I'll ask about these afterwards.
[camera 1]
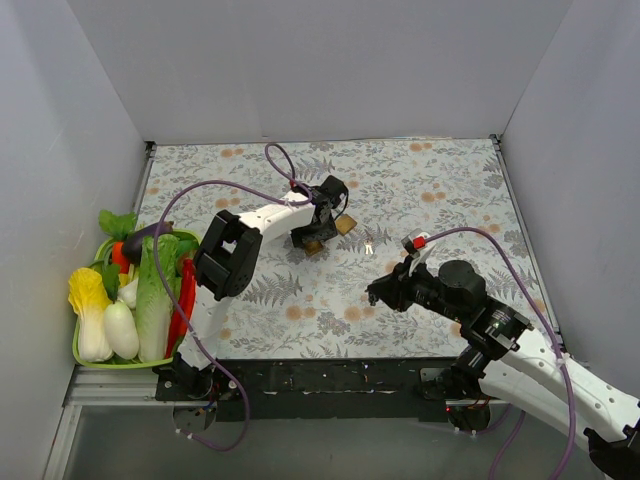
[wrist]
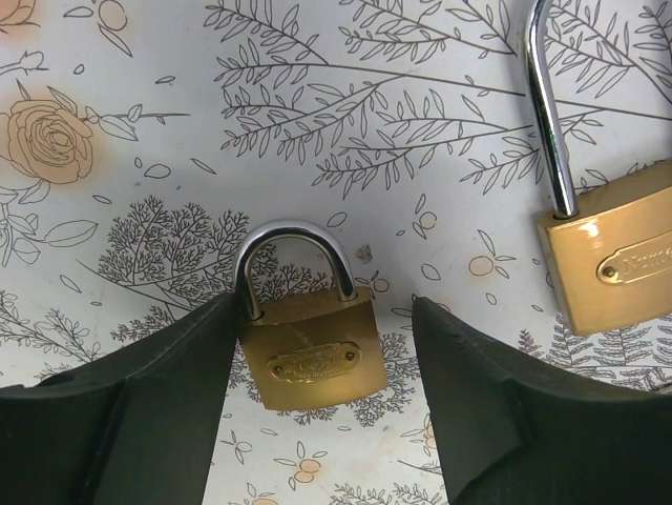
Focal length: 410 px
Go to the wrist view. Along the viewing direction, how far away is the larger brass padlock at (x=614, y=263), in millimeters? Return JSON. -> {"estimate_mm": 126}
